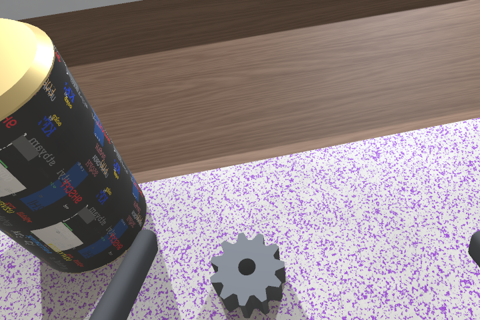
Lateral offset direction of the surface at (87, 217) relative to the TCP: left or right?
Left.
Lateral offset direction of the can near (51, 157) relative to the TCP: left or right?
Left.
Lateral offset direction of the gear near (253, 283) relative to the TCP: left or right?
Left.
